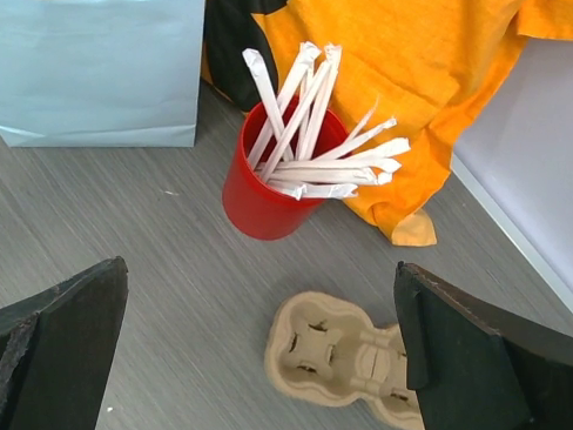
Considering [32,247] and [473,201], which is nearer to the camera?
[32,247]

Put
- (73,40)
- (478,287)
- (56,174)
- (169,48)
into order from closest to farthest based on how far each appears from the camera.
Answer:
1. (73,40)
2. (169,48)
3. (56,174)
4. (478,287)

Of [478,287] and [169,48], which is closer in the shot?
[169,48]

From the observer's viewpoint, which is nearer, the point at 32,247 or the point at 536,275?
the point at 32,247

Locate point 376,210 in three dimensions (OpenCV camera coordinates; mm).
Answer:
(106, -5, 552)

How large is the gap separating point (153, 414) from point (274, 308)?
0.168 metres

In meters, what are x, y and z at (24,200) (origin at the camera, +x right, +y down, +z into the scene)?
(-0.290, -0.016, 0.494)

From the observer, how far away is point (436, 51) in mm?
438

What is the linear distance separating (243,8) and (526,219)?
0.463 meters

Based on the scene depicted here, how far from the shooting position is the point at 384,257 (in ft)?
1.887

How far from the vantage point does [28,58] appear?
0.336m

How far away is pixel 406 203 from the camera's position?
1.808 ft

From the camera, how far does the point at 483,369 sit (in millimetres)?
90

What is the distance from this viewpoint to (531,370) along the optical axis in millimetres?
74

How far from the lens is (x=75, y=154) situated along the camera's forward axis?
1.711 ft

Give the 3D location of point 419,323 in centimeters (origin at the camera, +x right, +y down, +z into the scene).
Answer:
(3.6, 2.9, 12.6)

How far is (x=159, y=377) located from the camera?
47.5 centimetres

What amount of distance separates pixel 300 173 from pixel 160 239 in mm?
183

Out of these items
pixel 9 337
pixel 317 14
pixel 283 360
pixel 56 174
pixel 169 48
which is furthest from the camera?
pixel 56 174

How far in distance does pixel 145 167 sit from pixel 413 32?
32.5 centimetres

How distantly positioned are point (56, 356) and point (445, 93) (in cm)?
45.5

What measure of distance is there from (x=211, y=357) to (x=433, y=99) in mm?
356

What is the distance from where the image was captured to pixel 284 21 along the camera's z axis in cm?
45.9
